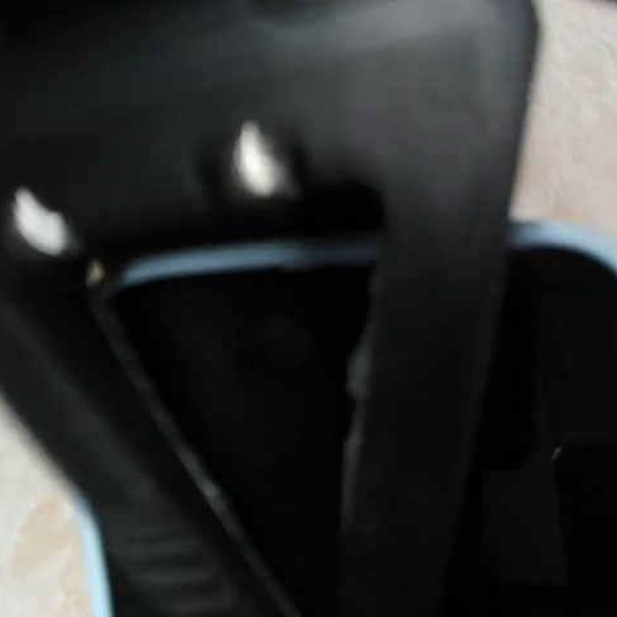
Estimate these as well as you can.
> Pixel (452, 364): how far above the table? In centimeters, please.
approx. 19 cm
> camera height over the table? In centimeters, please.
approx. 23 cm
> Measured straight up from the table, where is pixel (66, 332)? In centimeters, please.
approx. 17 cm
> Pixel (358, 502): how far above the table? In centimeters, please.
approx. 18 cm
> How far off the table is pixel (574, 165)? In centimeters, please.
approx. 0 cm
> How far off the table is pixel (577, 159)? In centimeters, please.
approx. 0 cm
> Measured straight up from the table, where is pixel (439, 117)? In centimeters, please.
approx. 20 cm
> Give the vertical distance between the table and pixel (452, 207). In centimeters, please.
approx. 20 cm
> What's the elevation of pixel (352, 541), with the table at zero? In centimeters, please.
approx. 18 cm
